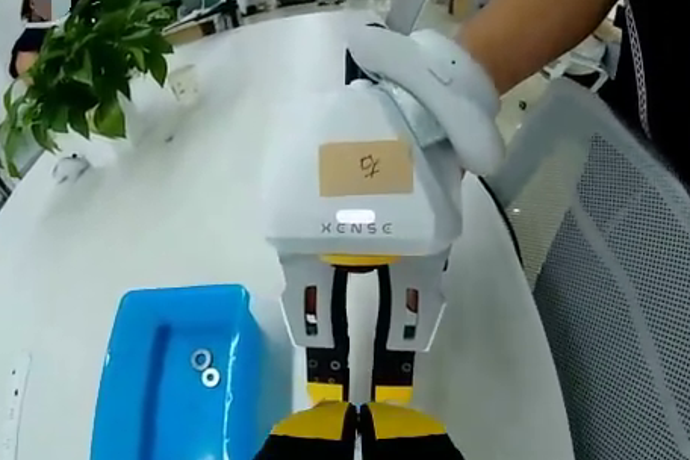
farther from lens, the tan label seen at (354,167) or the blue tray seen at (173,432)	blue tray
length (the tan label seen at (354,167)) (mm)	25
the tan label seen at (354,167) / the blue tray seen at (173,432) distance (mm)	245
